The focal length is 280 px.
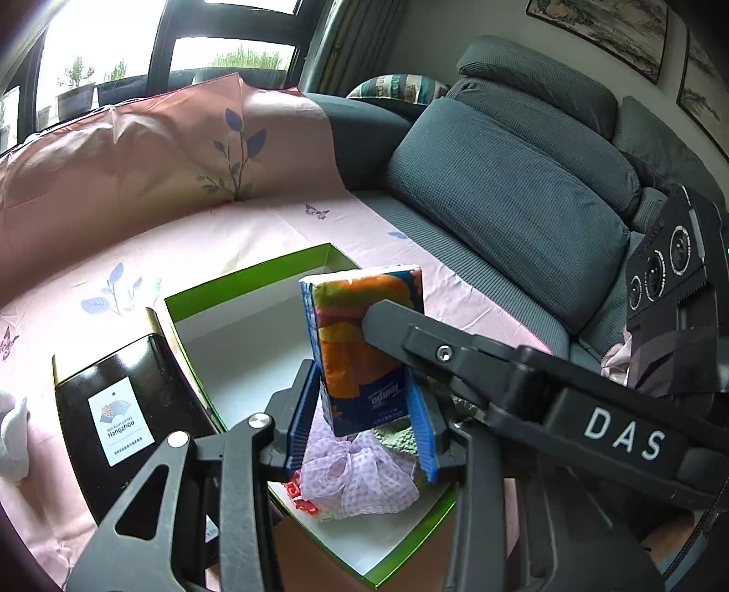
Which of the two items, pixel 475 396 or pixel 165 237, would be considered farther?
pixel 165 237

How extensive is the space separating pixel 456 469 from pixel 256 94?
0.65 m

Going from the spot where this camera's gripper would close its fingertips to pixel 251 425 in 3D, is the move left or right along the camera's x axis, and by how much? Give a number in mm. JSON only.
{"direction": "left", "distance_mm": 34}

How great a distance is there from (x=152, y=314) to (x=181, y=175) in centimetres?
37.4

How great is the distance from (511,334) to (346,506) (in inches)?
16.35

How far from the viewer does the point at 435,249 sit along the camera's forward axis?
22.86 inches

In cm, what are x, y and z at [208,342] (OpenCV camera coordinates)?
(-16.2, 4.5, 25.3)

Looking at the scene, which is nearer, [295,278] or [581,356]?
[295,278]

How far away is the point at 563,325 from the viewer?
0.56 m

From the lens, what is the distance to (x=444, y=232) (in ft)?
2.20

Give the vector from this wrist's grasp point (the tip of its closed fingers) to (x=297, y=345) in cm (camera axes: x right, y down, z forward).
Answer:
(-7.2, 1.5, 15.9)

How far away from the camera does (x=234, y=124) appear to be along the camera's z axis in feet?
1.29

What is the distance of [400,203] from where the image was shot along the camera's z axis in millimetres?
711

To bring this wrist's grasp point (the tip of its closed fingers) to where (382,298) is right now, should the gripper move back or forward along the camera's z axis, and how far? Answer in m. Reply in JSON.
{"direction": "back", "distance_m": 0.019}

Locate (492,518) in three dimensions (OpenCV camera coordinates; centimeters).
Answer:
(2.7, 4.7, 4.2)

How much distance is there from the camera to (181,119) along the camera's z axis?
1.109 ft

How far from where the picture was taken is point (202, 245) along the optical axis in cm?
35.5

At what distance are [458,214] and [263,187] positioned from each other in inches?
17.42

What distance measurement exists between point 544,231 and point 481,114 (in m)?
0.39

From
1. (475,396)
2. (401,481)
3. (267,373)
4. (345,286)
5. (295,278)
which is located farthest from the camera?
(295,278)

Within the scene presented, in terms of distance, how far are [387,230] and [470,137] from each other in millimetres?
366

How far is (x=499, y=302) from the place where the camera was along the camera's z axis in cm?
51.3

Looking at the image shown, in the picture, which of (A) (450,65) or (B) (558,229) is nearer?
(B) (558,229)

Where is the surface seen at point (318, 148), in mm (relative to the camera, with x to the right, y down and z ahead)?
(-105, -334, 552)

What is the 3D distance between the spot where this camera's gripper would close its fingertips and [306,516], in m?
0.15

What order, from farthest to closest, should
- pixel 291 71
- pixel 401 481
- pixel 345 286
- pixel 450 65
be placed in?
pixel 291 71
pixel 450 65
pixel 401 481
pixel 345 286

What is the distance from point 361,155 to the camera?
2.141 feet
